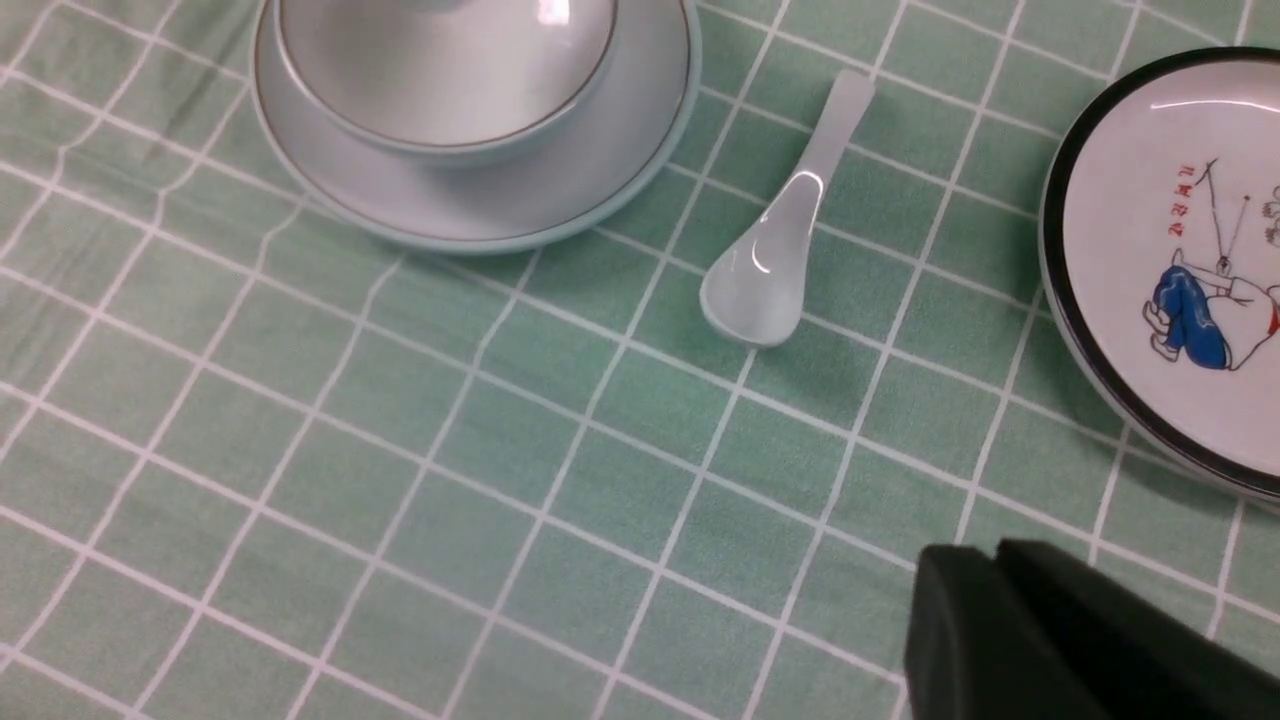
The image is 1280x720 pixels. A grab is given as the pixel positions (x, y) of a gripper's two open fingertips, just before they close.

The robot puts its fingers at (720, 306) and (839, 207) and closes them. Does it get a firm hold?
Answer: No

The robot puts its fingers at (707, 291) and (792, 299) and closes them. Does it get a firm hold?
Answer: No

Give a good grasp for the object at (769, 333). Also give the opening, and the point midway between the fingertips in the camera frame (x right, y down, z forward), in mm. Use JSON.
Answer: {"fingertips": [[684, 286], [815, 305]], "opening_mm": 52, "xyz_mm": [36, -32, 359]}

